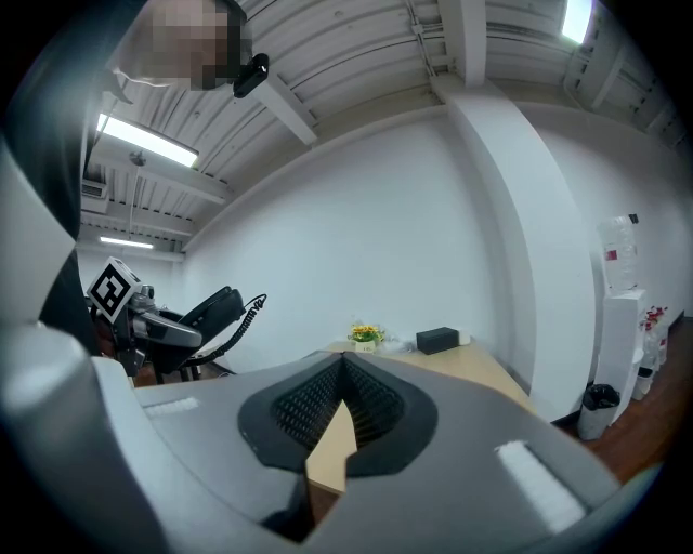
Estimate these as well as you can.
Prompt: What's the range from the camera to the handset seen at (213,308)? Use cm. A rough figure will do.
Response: The handset seen at (213,308) appears at a camera distance of 22 centimeters.

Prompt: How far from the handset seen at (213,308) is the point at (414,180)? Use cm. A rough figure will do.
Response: In the real scene, the point at (414,180) and the handset seen at (213,308) are separated by 138 centimeters, point to point.

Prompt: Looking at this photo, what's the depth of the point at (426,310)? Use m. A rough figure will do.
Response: From the lens, the point at (426,310) is about 1.02 meters away.

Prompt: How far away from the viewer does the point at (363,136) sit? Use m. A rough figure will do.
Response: The point at (363,136) sits 1.27 meters from the camera.

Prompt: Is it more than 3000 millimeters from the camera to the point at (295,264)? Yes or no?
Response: no

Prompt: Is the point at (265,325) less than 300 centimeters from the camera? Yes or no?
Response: yes

